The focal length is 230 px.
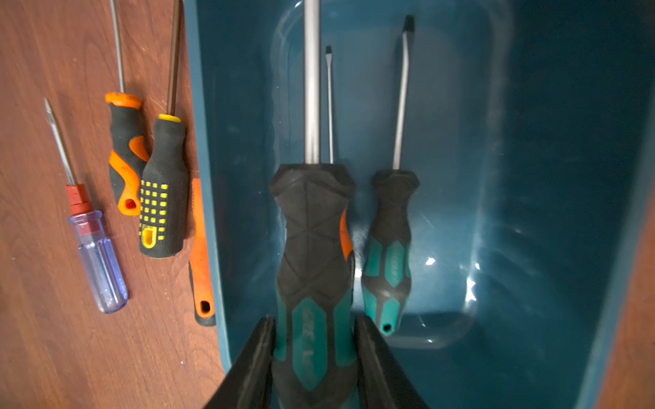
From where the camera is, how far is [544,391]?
10.8 cm

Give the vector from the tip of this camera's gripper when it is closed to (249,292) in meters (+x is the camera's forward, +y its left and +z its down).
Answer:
(0.040, 0.041, -0.001)

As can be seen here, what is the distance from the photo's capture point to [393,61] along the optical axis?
0.455ft

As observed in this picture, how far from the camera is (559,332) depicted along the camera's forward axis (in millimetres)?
104

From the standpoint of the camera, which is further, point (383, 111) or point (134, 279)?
point (134, 279)

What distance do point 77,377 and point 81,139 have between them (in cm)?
22.8

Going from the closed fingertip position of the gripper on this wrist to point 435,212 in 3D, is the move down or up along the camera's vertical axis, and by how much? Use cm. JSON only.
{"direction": "up", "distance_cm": 4.5}

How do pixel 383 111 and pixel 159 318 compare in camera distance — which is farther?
pixel 159 318

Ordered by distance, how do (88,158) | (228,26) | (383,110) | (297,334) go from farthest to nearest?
(88,158)
(383,110)
(228,26)
(297,334)

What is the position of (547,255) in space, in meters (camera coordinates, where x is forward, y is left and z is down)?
(0.109, -0.109, 0.024)

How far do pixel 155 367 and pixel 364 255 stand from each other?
22.5cm

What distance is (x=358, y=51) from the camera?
140mm

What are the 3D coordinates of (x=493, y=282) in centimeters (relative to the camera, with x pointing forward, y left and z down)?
(14.1, -10.7, 4.6)

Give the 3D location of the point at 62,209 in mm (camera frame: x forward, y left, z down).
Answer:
(201, 225, 6)

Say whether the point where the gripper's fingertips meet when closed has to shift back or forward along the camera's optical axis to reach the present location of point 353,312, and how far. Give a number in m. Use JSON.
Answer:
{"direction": "forward", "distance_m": 0.076}

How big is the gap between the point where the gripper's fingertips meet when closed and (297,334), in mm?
27

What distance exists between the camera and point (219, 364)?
0.21m

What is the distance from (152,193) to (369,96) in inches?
6.12

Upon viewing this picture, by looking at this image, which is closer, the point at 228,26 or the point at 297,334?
the point at 297,334

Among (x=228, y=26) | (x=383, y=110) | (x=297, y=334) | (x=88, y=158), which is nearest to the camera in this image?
(x=297, y=334)

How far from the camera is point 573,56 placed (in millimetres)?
97

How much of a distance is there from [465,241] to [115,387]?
344mm

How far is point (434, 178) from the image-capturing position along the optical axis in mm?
147

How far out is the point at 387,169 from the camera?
15.0 cm

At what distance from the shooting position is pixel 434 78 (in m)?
0.14

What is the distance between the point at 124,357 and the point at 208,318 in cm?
14.0

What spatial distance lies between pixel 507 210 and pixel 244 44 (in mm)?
166
